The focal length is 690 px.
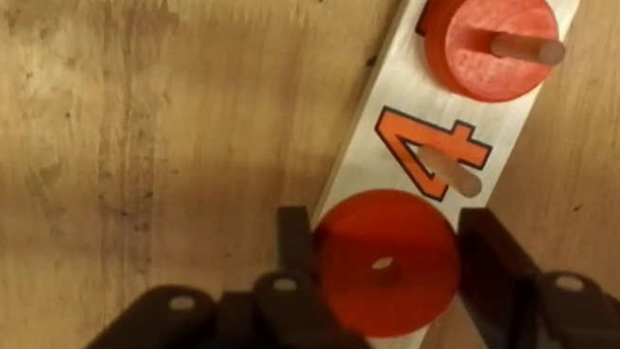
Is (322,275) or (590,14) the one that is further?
(590,14)

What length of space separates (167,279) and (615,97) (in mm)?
174

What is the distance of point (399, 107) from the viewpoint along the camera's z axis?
23.8 cm

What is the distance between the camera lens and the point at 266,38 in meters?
0.24

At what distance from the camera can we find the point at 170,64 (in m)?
0.23

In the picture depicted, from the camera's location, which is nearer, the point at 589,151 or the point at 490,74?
the point at 490,74

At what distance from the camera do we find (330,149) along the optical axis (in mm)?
249

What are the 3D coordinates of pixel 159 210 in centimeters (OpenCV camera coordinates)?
(-5.5, 1.3, 24.7)

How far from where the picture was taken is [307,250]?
0.468 feet

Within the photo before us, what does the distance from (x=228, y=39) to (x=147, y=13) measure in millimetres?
28

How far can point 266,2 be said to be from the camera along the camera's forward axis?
233 millimetres

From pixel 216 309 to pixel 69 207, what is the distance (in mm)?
140

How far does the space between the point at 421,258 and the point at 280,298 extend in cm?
5.3

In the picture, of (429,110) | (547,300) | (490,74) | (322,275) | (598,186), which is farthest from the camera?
(598,186)

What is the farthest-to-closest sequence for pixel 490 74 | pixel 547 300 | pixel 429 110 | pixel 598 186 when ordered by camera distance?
pixel 598 186, pixel 429 110, pixel 490 74, pixel 547 300

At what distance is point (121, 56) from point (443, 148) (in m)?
0.12

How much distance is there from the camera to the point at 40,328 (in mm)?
254

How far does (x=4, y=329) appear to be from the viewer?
253mm

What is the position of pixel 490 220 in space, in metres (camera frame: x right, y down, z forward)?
(0.040, 0.010, 0.159)

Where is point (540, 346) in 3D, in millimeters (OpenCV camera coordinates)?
(39, 29, 121)

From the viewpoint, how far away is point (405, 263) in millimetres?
165

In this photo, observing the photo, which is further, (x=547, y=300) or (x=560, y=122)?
(x=560, y=122)

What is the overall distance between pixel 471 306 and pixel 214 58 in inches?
4.83
